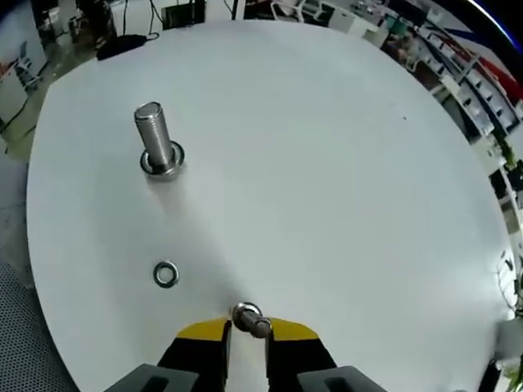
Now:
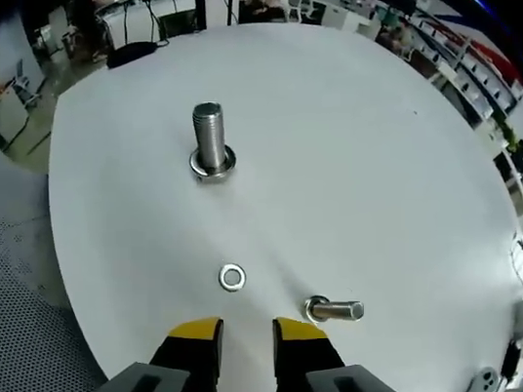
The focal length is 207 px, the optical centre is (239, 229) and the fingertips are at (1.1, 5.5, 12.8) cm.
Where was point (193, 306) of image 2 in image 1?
[134, 303]
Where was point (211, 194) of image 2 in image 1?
[159, 192]
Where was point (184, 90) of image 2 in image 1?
[166, 84]
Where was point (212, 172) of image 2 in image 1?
[161, 170]
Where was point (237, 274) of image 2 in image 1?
[171, 271]
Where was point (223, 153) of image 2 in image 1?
[171, 151]
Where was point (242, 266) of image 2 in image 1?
[177, 264]
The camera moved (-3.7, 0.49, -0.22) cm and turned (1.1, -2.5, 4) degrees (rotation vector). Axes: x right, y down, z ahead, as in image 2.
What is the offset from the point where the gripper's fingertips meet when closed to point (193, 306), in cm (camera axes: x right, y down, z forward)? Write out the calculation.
In image 1: (134, 303)
Lens distortion: too large to triangulate
Depth by eye ≈ 13.4 cm
Right of the camera ≈ -3.2 cm
Down from the camera ≈ 5.4 cm
Offset = (right, down, depth) - fingertips = (-3.2, 5.4, 13.4) - (1.1, 5.5, 12.8) = (-4.3, -0.1, 0.6) cm
Between the fingers? maybe
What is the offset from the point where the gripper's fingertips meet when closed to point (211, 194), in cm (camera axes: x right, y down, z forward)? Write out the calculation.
In image 1: (159, 192)
Lens distortion: too large to triangulate
Depth by eye ≈ 16.4 cm
Right of the camera = (x - centre x) * depth / focal length = (211 - 239) * 16.4 / 207 = -2.2 cm
Down from the camera = (y - centre y) * depth / focal length = (194 - 229) * 16.4 / 207 = -2.8 cm
Offset = (right, down, depth) - fingertips = (-2.2, -2.8, 16.4) - (1.1, 5.5, 12.8) = (-3.3, -8.3, 3.6) cm
Between the fingers? no
